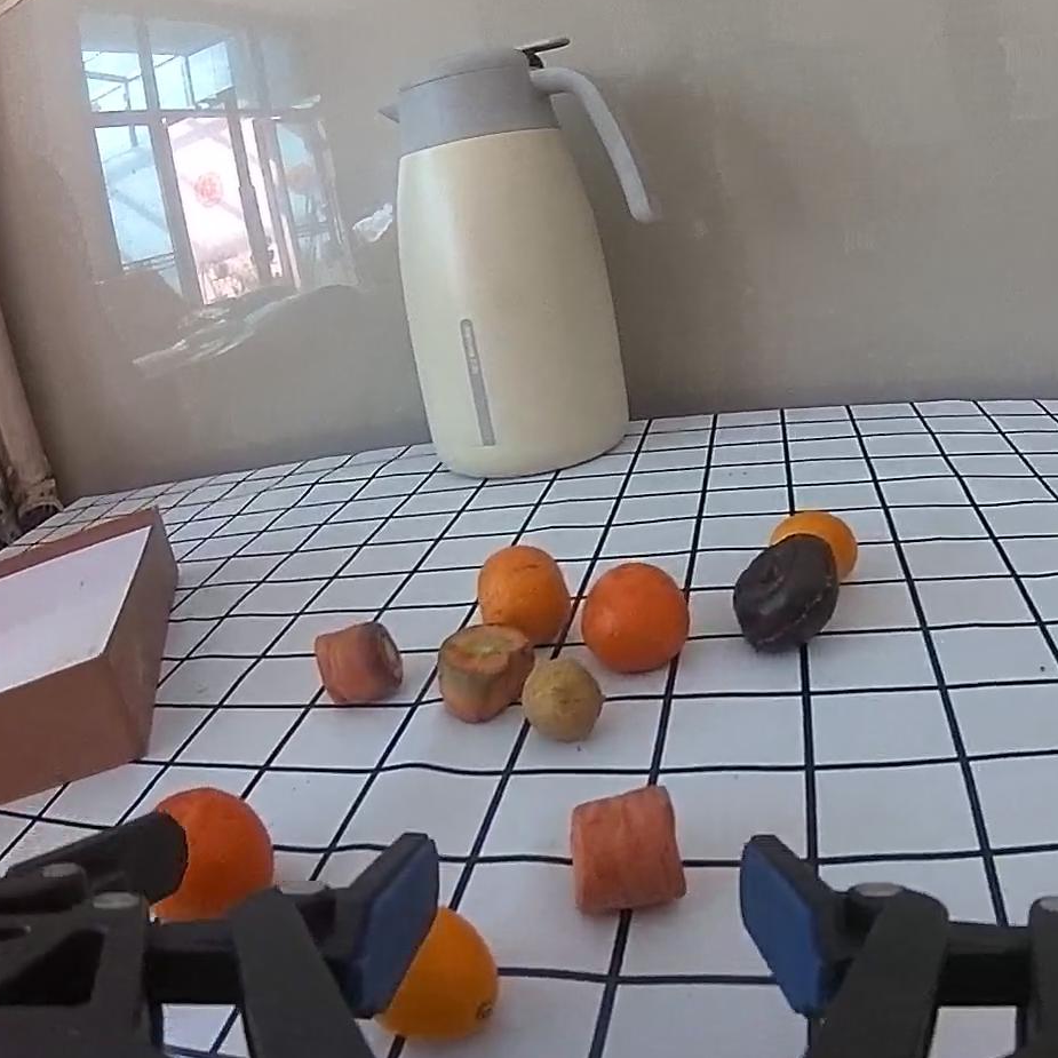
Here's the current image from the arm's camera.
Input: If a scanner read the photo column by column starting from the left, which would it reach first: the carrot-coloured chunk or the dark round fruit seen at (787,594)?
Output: the carrot-coloured chunk
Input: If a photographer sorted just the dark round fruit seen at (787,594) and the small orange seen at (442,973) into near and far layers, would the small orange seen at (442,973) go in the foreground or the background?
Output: the foreground
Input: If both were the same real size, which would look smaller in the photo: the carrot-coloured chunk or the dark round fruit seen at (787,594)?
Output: the dark round fruit
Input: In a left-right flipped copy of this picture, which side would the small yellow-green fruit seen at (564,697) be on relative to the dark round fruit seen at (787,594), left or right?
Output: right
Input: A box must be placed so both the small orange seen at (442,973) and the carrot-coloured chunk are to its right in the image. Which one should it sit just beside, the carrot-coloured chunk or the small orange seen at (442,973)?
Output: the small orange
